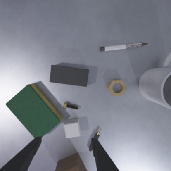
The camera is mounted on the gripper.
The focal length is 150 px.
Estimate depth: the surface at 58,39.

32.5 cm

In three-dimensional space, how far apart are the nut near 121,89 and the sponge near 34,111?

18.5 cm

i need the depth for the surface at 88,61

32.9 cm

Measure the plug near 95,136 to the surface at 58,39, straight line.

22.2 cm

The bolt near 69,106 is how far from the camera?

32.7 cm

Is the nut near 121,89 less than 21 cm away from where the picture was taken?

Nope

